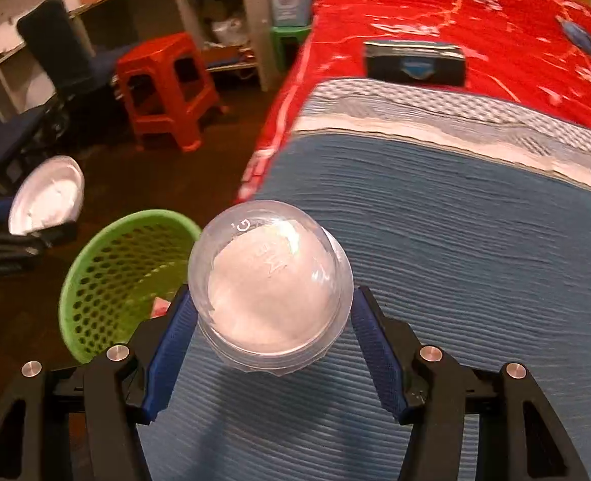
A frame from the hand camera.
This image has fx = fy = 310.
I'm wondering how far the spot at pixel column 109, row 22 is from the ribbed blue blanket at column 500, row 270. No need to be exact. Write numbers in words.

One hundred two inches

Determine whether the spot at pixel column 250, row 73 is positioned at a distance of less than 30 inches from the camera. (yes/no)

No

